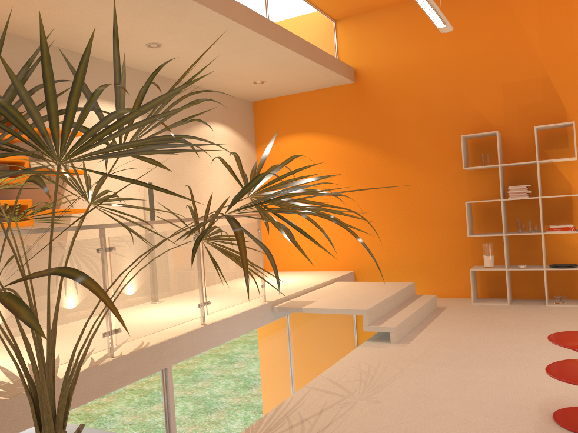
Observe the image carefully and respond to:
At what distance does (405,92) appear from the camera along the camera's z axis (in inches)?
269

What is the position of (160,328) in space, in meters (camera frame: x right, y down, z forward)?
(-0.96, 0.84, 3.90)

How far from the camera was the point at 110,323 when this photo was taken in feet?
11.5

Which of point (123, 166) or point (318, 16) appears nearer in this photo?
point (123, 166)

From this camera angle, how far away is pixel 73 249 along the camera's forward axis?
10.7ft

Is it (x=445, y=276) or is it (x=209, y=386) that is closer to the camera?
(x=209, y=386)

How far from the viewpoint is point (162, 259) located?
3954mm

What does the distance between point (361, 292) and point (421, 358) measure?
5.28 ft

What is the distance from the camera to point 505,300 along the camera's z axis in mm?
6201

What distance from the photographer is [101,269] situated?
11.3 ft

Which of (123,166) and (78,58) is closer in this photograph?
(78,58)

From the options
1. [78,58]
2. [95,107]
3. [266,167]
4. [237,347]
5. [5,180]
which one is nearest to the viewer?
[95,107]

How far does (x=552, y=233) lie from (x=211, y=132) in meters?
4.33

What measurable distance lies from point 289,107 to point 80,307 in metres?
5.06

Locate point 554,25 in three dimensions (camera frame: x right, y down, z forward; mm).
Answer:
(3049, -2196, 5989)

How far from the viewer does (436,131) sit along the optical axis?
6.67 meters

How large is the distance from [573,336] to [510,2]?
4738mm

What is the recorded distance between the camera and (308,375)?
19.6ft

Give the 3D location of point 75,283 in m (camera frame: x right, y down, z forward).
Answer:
(-1.33, 0.42, 3.26)

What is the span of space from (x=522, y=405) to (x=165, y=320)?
2.50 metres

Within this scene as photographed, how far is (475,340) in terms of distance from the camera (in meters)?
4.59

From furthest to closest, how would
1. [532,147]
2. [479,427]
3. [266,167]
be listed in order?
[266,167] > [532,147] > [479,427]

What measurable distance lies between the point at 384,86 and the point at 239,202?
2562mm
